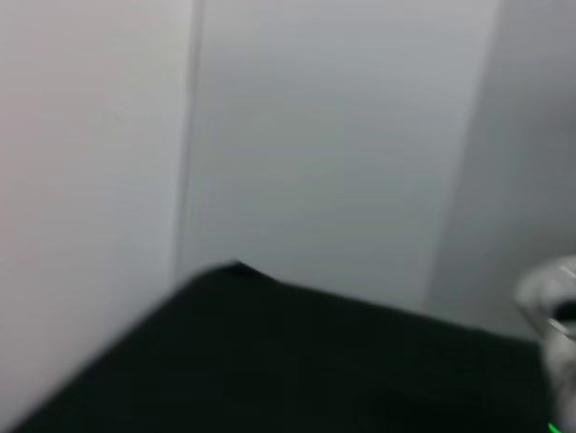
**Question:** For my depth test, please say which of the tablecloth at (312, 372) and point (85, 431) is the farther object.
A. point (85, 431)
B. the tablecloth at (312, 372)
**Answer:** B

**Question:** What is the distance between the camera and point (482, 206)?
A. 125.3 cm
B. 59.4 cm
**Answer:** A

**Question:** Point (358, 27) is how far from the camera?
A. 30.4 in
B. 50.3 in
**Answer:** A

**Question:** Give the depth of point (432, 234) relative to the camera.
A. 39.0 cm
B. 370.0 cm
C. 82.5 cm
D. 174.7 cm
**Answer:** C

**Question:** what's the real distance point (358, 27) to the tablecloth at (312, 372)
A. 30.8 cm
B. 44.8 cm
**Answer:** B

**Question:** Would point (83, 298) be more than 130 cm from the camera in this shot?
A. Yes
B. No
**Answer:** B

